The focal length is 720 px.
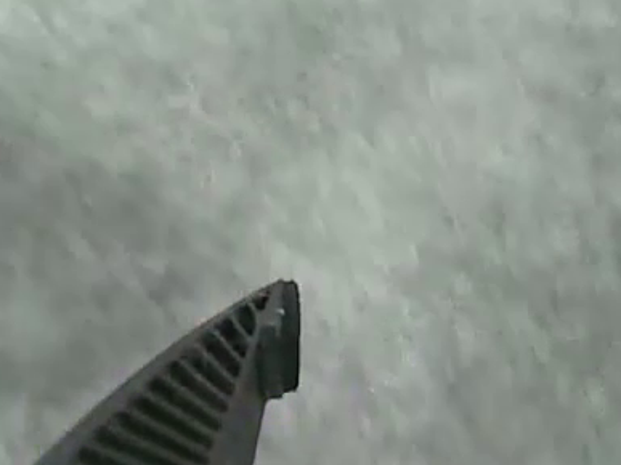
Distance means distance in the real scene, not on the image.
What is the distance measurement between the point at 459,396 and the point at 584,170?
81mm

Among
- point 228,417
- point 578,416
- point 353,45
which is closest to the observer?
point 228,417

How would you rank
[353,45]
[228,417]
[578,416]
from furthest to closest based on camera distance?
[353,45] → [578,416] → [228,417]

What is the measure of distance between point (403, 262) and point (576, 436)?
7.0 centimetres

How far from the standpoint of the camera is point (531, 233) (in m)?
0.220

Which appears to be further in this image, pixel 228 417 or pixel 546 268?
pixel 546 268

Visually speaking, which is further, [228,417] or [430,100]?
[430,100]

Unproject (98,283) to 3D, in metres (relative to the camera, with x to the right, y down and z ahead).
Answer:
(-0.062, 0.015, 0.220)

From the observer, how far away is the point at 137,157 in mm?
228

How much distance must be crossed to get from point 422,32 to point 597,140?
6.7 centimetres

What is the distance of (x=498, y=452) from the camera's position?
20.7 cm

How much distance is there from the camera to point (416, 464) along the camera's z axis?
20.7cm

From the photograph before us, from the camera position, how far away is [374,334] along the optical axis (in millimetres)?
215

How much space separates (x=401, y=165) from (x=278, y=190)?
0.130ft

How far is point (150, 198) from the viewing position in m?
0.225

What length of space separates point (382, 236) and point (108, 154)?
8.9 centimetres

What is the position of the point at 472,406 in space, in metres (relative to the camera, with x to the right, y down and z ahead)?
(0.047, 0.050, 0.210)

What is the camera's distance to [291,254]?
0.724 feet

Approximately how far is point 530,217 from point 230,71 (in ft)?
0.349

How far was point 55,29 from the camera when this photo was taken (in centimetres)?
23.8

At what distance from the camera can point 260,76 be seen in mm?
233

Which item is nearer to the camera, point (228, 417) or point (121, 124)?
point (228, 417)

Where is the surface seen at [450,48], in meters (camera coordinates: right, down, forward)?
(0.046, -0.061, 0.234)
